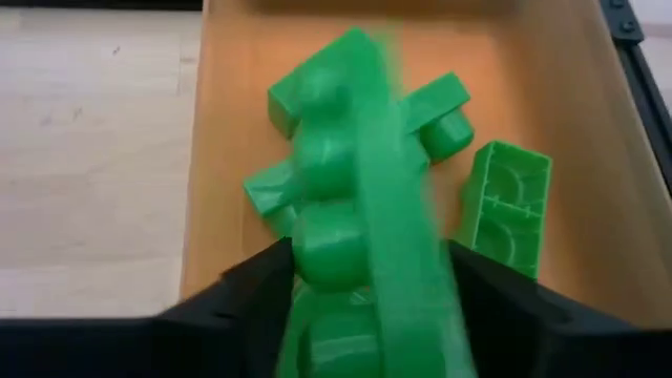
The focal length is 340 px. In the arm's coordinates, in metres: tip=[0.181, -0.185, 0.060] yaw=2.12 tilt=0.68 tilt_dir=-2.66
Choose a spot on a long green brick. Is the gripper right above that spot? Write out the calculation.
Long green brick: pixel (361, 200)
Where the gripper would land: (370, 248)
Offset right in the picture ≈ -0.003 m
Offset up in the picture ≈ 0.014 m
Picture right, in the arm's axes = (cos(yaw), sin(yaw)) = (cos(2.12), sin(2.12)) = (-0.522, 0.853)
Picture up, in the arm's axes = (-sin(yaw), cos(yaw)) = (-0.853, -0.522)
Move = offset right × picture right + offset up × picture up = -0.003 × (-0.522, 0.853) + 0.014 × (-0.853, -0.522) = (-0.010, -0.010) m
Goal = tip + move = (0.181, -0.185) + (-0.010, -0.010) = (0.171, -0.195) m
Length of the move = √((-0.010)² + (-0.010)²) = 0.014 m
Lined up (within 0.02 m)? 0.014 < 0.02, so yes
